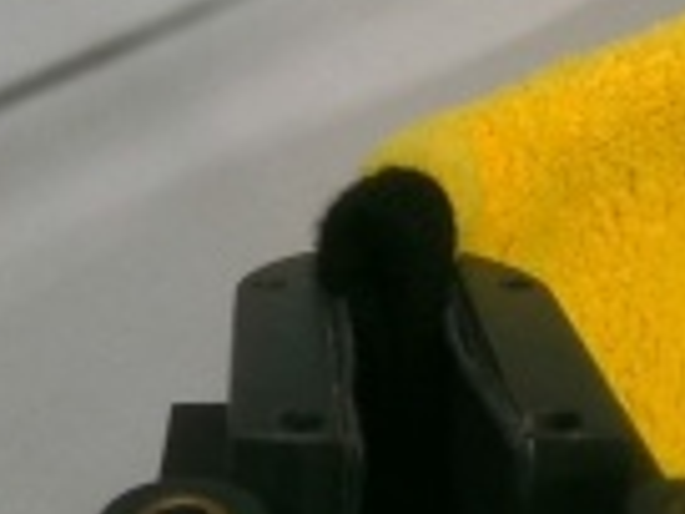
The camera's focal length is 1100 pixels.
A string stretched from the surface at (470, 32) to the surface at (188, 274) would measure six centimetres.
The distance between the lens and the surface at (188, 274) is fourteen centimetres.
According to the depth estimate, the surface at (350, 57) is sixteen centimetres from the camera.
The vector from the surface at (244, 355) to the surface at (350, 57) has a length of eight centimetres.
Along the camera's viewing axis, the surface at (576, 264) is thirteen centimetres out.
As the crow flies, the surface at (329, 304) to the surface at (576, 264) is four centimetres.
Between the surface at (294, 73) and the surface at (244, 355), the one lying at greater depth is the surface at (294, 73).
